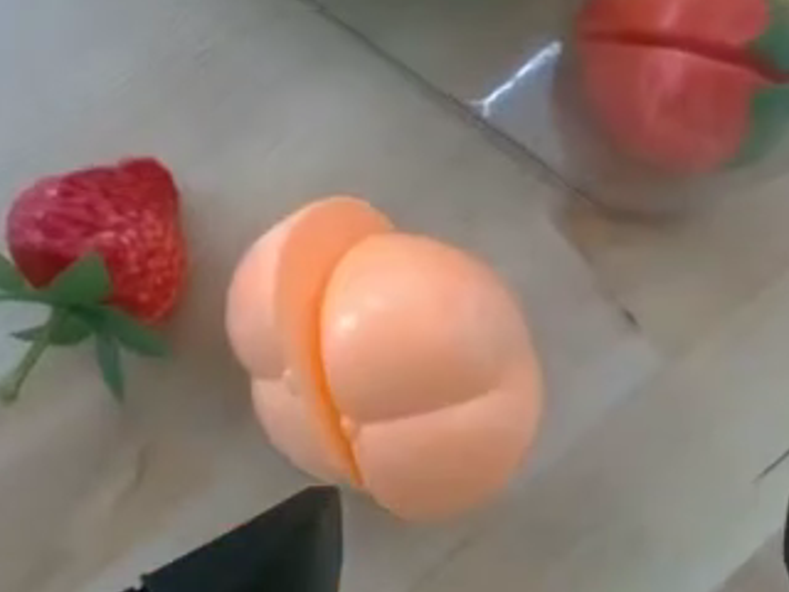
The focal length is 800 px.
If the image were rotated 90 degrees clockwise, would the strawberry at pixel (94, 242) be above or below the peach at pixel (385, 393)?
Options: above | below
above
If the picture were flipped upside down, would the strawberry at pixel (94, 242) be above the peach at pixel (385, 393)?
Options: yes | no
no
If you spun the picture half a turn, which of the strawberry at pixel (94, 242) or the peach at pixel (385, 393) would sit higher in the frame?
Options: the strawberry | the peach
the peach
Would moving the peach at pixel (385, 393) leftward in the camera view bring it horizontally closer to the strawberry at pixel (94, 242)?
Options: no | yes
yes
